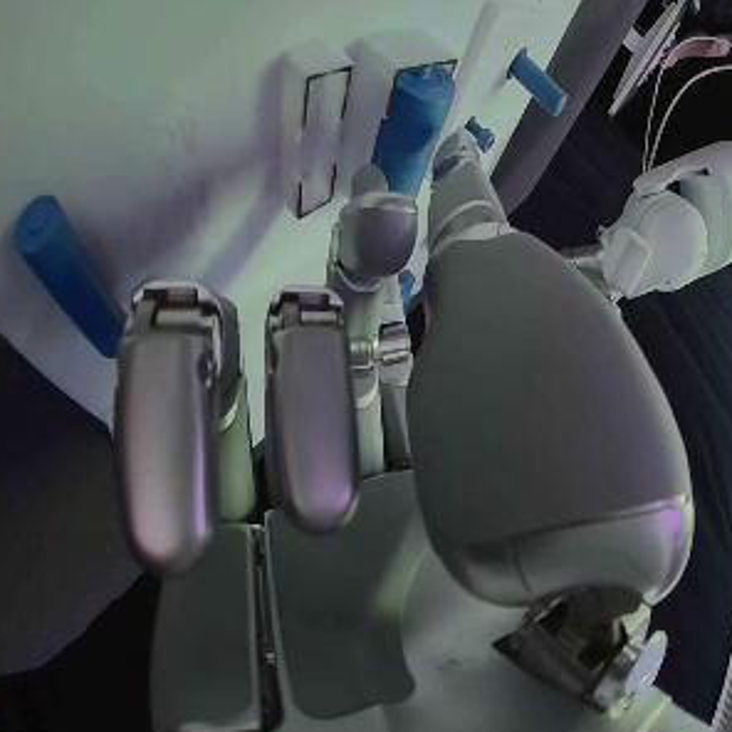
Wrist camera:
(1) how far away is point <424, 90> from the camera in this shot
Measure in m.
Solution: Roughly 0.103m
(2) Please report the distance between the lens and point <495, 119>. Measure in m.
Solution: Roughly 0.218m
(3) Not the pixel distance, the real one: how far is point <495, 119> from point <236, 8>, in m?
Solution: Roughly 0.224m
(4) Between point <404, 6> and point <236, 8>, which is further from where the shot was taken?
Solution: Point <404, 6>
